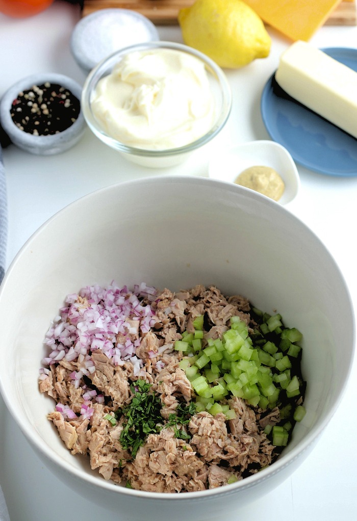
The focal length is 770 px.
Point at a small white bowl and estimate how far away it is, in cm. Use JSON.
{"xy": [256, 158], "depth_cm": 63.9}
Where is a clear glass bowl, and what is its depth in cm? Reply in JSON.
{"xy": [164, 154], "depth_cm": 60.9}
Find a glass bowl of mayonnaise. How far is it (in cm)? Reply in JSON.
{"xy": [157, 101], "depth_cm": 61.6}
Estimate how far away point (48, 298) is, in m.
0.520
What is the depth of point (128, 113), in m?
0.617
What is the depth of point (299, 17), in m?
0.695
